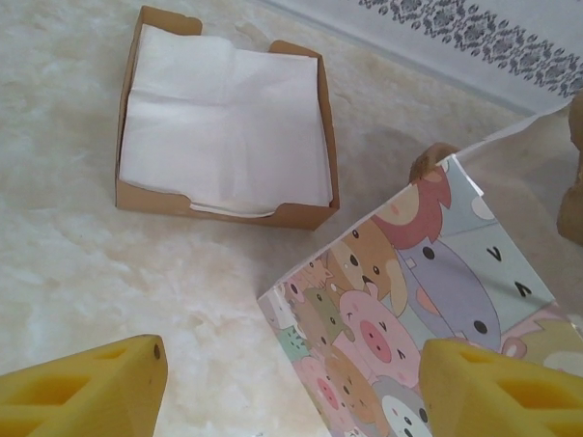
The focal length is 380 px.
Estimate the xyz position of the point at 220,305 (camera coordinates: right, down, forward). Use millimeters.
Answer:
(-66, 81, 353)

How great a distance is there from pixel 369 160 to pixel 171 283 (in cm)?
29.1

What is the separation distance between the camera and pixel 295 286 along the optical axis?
0.28 meters

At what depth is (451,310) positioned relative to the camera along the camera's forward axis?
0.16m

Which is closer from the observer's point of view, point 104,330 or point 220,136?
point 104,330

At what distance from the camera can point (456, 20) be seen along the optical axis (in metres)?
0.58

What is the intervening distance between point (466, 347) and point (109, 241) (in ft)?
1.06

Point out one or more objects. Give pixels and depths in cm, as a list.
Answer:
- napkin box (230, 212): 35.8 cm
- table (75, 272): 31.9 cm

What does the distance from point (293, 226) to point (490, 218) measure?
28.0cm

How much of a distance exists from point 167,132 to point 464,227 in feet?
0.96

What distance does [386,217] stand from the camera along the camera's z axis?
0.18 m

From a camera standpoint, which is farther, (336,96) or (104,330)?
(336,96)

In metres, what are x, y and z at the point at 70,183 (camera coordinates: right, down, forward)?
(-0.202, -0.032, 0.345)

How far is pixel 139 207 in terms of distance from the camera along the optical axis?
1.142 ft

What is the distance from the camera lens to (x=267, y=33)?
52.0cm

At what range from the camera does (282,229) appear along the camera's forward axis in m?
0.41

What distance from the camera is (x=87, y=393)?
0.210ft

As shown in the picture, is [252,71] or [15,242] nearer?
[15,242]
